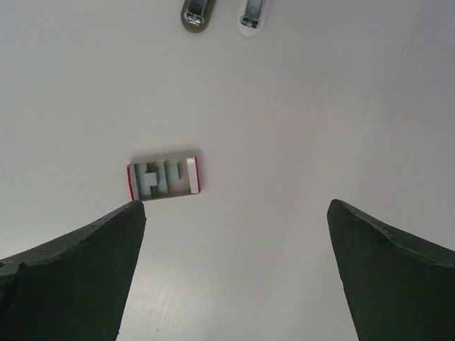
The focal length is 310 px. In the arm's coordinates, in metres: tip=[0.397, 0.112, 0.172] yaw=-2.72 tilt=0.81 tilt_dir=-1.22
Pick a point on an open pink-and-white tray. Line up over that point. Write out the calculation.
Open pink-and-white tray: at (163, 178)
Spot straight below the gripper: (224, 174)
Offset right in the picture ≈ -0.061 m
Offset up in the picture ≈ -0.003 m
Picture right, in the arm's axes = (cos(yaw), sin(yaw)) = (cos(-2.72), sin(-2.72)) = (-0.912, -0.409)
Picture up, in the arm's axes = (-sin(yaw), cos(yaw)) = (0.409, -0.912)
Move = offset right × picture right + offset up × picture up = -0.061 × (-0.912, -0.409) + (-0.003) × (0.409, -0.912) = (0.054, 0.028) m
Target = tip + move = (0.397, 0.112) + (0.054, 0.028) = (0.451, 0.140) m
Length of the move = √(0.054² + 0.028²) = 0.061 m
Lined up before moving (within 0.02 m)? 0.061 ≥ 0.02, so no
